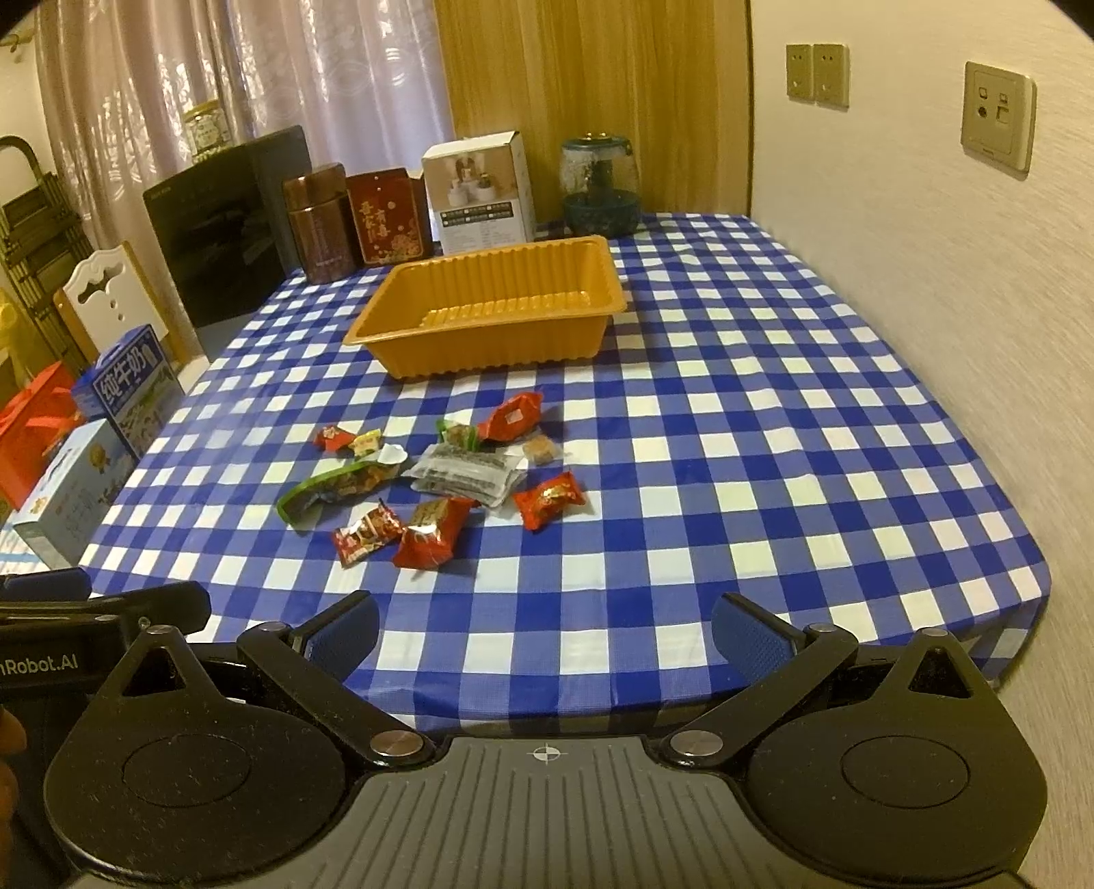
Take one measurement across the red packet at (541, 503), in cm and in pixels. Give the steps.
True span ≈ 4.4 cm
Edges: (521, 513), (579, 487)
Apparent span = √((579 - 521)² + (513 - 487)²) = 64 px
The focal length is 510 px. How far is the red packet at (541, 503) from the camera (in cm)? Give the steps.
Depth = focal length · true span / apparent span = 510 · 4.4 / 64 = 35.1 cm
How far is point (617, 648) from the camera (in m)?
0.280
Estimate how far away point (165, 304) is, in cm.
136.0
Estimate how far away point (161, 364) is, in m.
0.889
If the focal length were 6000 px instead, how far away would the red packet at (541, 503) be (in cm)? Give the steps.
Depth = focal length · true span / apparent span = 6000 · 4.4 / 64 = 412.5 cm
